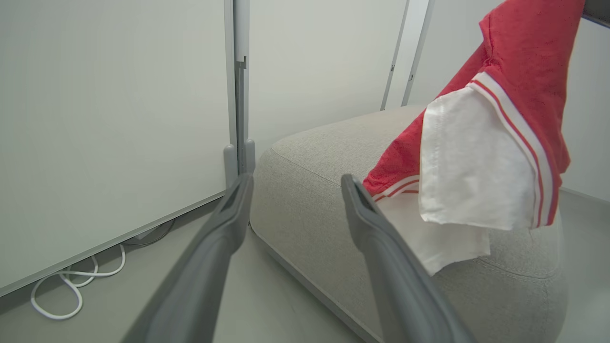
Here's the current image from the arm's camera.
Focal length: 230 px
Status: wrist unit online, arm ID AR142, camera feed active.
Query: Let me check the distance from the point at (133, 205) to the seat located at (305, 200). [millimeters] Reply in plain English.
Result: The distance is about 455 millimetres.
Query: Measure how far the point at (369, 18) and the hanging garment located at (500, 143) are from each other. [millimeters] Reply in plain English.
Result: My estimate is 1051 millimetres.
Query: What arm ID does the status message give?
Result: AR142
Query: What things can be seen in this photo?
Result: A red and white cloth, a rounded grey padded seat, white panels, a white cable on the floor and two gripper fingers.
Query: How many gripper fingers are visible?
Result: Two gripper fingers are visible.
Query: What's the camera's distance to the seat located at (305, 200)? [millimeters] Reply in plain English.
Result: Estimated at 421 millimetres.
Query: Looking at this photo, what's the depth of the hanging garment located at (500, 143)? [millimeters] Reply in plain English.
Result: About 201 millimetres from the camera.
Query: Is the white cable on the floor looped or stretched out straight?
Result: Looped
